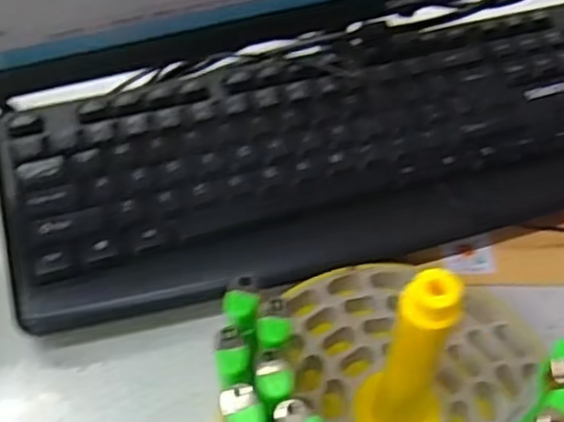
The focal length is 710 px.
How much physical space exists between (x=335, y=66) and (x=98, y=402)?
0.234m

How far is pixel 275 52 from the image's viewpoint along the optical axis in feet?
1.426

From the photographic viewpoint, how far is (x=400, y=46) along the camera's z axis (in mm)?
444

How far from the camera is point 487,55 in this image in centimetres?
44.4

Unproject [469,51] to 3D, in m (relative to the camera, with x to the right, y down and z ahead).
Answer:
(0.117, -0.099, 0.444)

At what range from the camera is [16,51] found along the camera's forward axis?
1.033 ft

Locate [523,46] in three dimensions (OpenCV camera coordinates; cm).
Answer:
(15.4, -10.5, 45.3)

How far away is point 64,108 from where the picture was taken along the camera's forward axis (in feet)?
1.342

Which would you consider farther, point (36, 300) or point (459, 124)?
point (459, 124)

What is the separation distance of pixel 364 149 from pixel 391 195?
0.031 m

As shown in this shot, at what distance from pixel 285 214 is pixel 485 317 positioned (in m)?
0.113

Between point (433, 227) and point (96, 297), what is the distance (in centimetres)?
17.8

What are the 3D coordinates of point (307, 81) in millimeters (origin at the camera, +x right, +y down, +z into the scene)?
(15, -76, 422)

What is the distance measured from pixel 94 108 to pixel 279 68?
0.357 feet

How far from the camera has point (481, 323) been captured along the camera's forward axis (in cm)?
33.7

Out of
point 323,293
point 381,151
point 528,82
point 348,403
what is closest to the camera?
point 348,403

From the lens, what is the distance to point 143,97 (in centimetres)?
41.0

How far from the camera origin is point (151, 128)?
1.293 ft

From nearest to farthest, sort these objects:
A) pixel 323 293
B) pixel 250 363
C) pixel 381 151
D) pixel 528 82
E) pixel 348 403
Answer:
pixel 250 363
pixel 348 403
pixel 323 293
pixel 381 151
pixel 528 82

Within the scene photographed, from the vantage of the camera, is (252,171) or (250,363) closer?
(250,363)

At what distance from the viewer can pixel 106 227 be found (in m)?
0.353

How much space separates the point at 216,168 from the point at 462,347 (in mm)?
156

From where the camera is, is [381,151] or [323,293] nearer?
[323,293]
